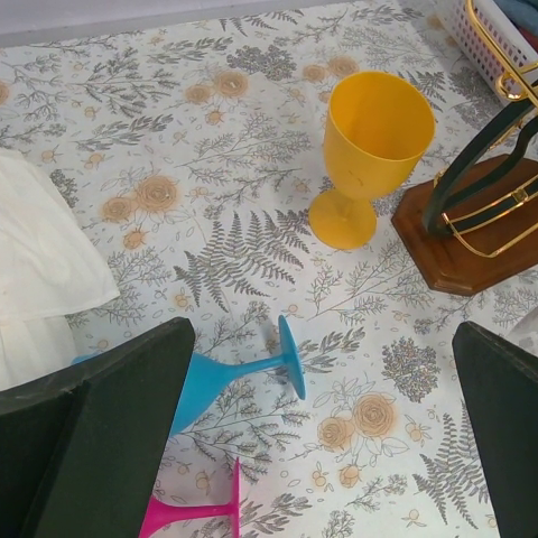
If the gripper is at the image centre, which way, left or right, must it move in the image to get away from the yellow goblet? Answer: left
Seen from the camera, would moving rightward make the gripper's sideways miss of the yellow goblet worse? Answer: no
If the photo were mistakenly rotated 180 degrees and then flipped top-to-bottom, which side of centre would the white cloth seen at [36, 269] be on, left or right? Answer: right
